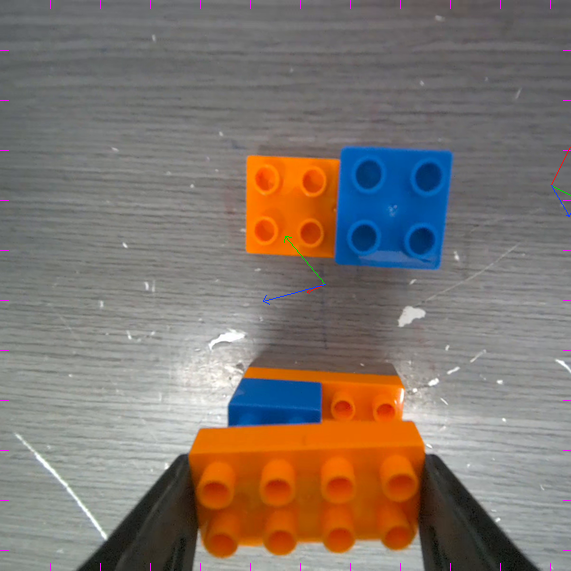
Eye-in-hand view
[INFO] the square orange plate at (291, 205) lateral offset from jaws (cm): 1 to the left
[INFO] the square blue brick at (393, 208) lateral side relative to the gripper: right
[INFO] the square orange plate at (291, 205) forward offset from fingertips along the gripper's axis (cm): 5
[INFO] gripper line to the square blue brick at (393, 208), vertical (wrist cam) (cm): 7 up
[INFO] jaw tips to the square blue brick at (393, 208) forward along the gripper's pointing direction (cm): 3
